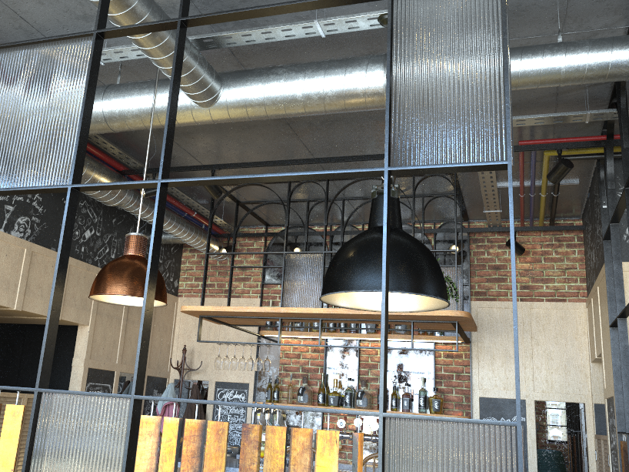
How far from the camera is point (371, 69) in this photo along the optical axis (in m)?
3.31

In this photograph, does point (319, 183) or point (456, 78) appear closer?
point (456, 78)

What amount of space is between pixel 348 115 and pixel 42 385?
2.95 m

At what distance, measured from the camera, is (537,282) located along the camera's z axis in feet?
21.4

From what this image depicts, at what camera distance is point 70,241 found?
7.29 ft

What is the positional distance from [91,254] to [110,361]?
1.03 meters

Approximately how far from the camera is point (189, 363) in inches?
287

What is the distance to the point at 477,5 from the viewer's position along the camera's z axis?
200 centimetres

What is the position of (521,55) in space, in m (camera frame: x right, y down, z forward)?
(0.95, -0.83, 3.16)

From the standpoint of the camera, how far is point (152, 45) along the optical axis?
296 centimetres

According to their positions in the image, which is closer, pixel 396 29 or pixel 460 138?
pixel 460 138

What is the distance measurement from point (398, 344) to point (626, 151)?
341 cm

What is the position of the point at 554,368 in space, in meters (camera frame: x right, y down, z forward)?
(2.14, 1.18, 6.30)

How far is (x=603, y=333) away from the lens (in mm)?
5143

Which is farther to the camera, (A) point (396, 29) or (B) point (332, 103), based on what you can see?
(B) point (332, 103)

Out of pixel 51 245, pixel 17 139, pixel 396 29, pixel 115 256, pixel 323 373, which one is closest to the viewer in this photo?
pixel 396 29

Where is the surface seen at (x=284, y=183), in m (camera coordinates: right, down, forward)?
(-0.27, -0.46, 5.99)

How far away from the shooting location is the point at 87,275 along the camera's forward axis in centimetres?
589

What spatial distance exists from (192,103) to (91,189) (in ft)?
4.81

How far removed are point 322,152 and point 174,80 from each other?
3.04 m

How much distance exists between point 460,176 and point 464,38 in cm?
370

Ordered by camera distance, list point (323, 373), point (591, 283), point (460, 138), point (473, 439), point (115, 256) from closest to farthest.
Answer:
point (473, 439), point (460, 138), point (591, 283), point (115, 256), point (323, 373)

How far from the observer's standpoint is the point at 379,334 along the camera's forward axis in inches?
263
